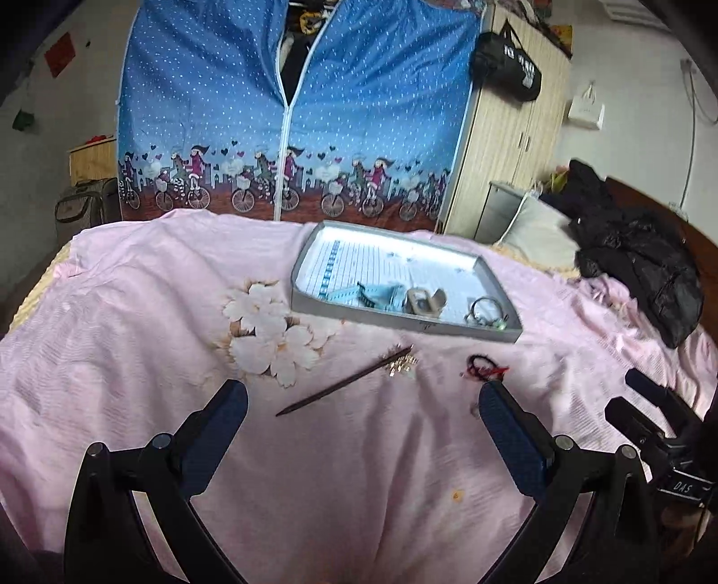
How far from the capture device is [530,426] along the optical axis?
0.070m

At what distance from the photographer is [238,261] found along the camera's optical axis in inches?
16.17

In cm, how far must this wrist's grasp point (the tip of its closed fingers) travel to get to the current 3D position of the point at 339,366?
16.9

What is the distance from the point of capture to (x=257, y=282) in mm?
379

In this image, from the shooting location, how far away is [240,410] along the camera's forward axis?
93 mm

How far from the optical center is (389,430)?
227 mm

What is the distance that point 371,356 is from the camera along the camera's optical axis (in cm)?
31.7

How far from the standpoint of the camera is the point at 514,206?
1124mm

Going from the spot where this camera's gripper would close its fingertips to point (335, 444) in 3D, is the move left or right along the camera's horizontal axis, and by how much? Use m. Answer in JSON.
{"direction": "left", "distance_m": 0.021}

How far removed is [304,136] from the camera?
2.873 ft

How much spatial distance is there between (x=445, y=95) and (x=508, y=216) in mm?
649

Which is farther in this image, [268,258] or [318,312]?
[268,258]

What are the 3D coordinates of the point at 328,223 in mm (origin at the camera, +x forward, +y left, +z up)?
(532, 65, 158)

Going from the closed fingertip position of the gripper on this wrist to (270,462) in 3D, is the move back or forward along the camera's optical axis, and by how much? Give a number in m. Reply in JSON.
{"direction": "forward", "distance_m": 0.047}

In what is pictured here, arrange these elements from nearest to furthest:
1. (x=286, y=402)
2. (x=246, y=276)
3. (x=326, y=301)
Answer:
1. (x=286, y=402)
2. (x=326, y=301)
3. (x=246, y=276)

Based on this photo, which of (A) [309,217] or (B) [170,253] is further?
(A) [309,217]

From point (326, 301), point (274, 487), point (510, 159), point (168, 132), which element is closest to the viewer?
point (274, 487)

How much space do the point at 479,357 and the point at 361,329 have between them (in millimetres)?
164

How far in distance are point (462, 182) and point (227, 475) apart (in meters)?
1.437

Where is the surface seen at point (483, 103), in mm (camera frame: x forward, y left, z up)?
(977, -592, 961)

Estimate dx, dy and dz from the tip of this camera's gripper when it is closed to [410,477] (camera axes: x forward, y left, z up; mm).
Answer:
(47, -38, -97)

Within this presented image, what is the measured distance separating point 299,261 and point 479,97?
1.257 m

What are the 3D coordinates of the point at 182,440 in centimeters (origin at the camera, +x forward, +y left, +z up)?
(6.2, 5.3, -4.1)

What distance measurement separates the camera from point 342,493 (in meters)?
0.166

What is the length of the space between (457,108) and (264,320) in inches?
47.24

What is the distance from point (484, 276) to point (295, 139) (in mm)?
821
